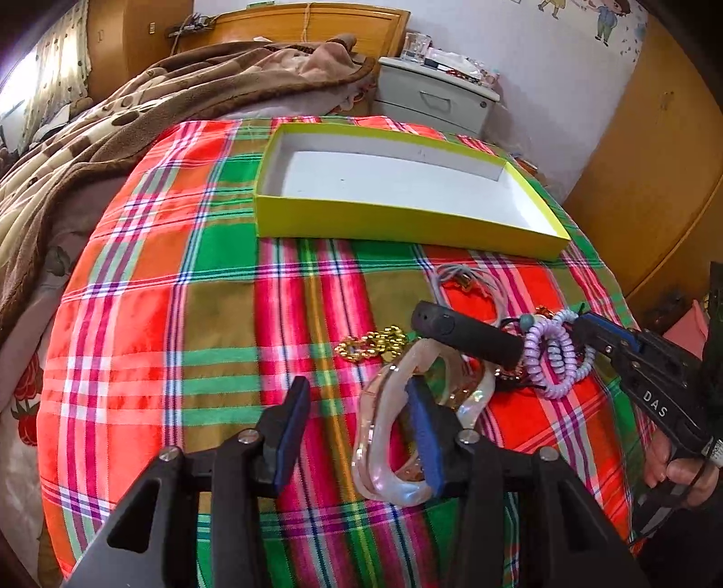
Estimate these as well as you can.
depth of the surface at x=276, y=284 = 16 centimeters
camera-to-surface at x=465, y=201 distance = 25 centimeters
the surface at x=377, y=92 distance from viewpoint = 72 centimeters
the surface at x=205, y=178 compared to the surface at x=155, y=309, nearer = the surface at x=155, y=309
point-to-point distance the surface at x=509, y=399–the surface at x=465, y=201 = 20 centimeters
